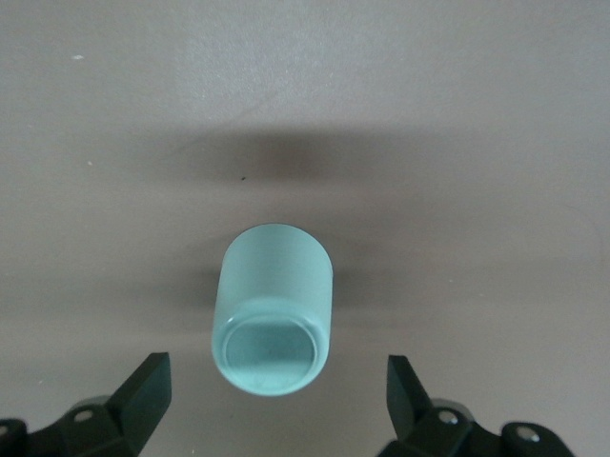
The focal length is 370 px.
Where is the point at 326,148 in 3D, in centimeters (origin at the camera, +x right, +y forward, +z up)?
(1.2, 22.4, 5.0)

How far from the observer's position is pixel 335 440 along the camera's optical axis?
0.991 ft

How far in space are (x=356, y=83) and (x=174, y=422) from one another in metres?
0.28

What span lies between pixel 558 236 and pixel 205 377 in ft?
0.89

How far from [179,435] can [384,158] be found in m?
0.27

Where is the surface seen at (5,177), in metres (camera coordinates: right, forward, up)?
(-0.185, 0.224, 0.032)

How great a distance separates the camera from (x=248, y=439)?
299mm

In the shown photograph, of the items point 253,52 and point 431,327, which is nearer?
point 253,52

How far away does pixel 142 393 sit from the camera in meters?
0.12

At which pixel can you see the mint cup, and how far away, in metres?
[275,309], 0.165 metres

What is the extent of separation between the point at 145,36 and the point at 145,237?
0.390ft

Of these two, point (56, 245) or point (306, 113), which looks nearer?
point (306, 113)

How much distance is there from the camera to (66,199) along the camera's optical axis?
0.23 m

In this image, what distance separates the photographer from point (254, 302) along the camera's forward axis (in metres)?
0.17

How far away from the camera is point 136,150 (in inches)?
8.70

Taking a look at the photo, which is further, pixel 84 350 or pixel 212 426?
pixel 212 426

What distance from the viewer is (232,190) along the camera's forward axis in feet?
0.76

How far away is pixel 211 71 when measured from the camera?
20.8 cm
